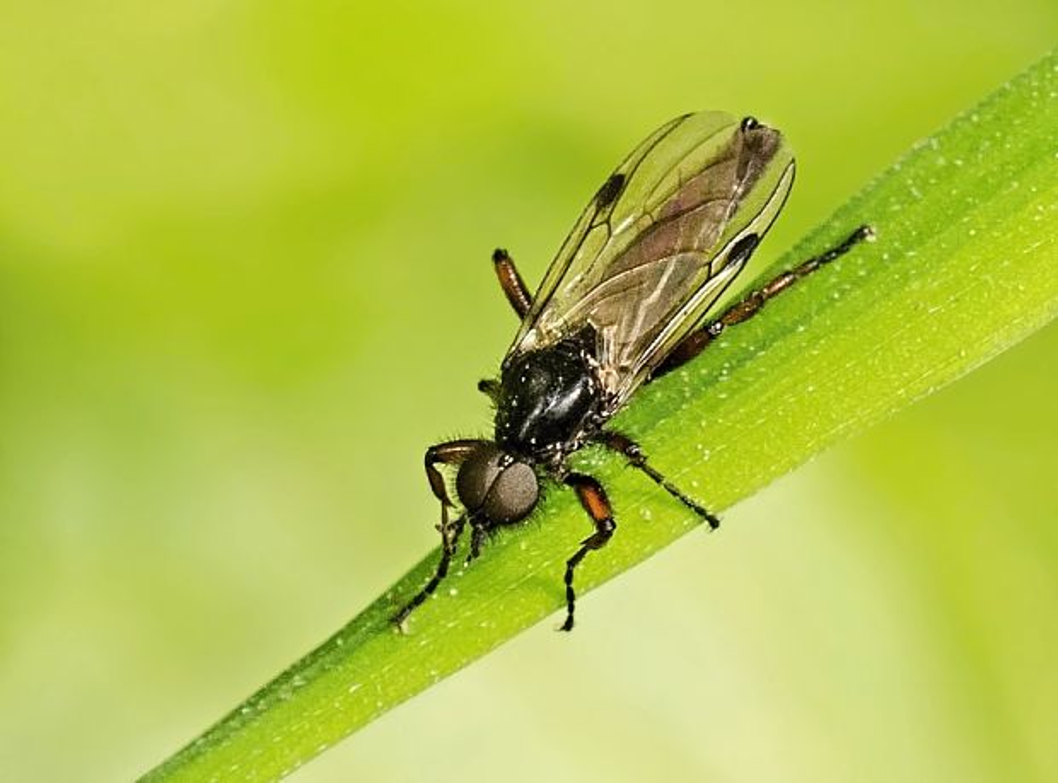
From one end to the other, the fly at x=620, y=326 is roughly 1 centimeter.
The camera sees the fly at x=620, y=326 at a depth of 4 centimeters.
